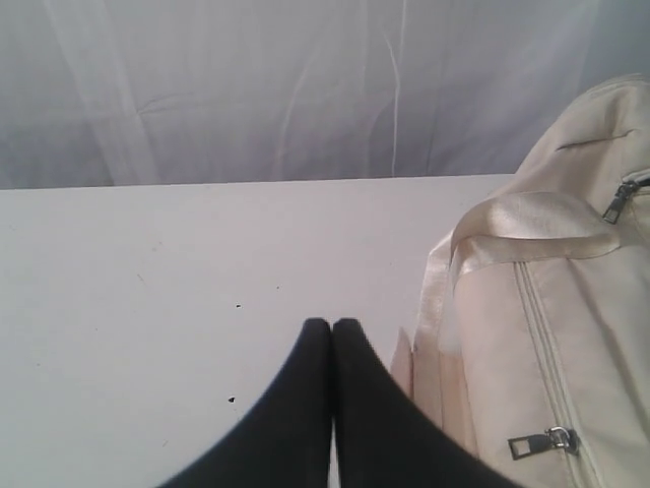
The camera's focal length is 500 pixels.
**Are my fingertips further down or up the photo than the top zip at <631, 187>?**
In the photo, the fingertips appear further down.

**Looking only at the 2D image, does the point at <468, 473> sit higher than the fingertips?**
No.

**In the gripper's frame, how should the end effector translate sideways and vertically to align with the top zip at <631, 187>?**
Shift 23.5 centimeters right and 4.0 centimeters down.

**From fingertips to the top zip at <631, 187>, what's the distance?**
36.1 centimeters, roughly.

